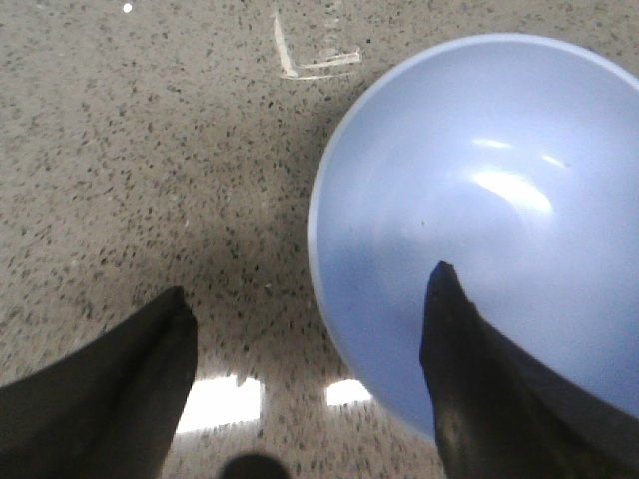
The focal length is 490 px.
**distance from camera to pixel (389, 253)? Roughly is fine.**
8 in.

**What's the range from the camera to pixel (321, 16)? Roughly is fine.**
9 in.

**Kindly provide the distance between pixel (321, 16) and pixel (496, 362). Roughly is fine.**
7 in.

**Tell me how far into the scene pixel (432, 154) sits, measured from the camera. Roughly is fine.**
8 in.

